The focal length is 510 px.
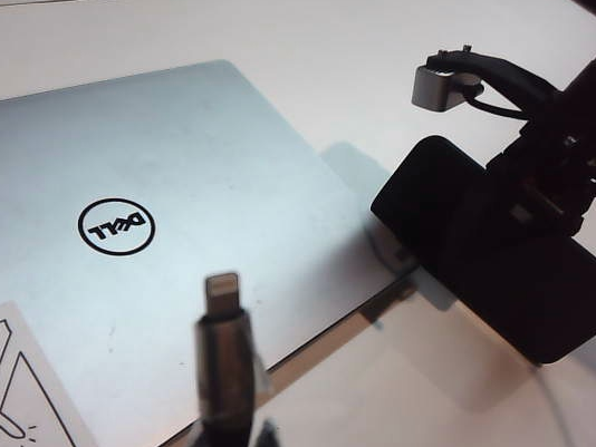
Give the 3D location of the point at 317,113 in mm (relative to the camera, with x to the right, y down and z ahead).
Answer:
(17, -96, 446)

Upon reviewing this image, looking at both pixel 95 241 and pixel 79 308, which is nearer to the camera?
pixel 79 308

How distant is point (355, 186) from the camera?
0.40 meters

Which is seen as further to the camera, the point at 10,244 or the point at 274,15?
the point at 274,15

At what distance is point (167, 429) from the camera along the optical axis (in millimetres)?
223

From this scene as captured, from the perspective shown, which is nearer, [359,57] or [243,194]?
[243,194]

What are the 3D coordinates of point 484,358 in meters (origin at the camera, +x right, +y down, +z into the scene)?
(0.123, 0.089, 0.336)

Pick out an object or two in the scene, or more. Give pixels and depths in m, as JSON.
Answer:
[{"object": "phone", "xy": [567, 298], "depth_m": 0.315}]

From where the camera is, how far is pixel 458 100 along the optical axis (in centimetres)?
32.0

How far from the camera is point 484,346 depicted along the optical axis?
34.3 cm

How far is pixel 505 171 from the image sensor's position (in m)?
0.28

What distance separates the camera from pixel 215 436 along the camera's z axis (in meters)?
0.09

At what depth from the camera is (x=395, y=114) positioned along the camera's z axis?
48.7 cm

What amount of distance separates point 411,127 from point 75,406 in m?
0.38

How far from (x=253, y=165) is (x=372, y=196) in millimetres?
104

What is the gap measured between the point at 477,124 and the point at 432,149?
0.758 feet

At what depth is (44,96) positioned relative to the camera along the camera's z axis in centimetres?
32.2

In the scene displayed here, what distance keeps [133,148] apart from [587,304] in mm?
295
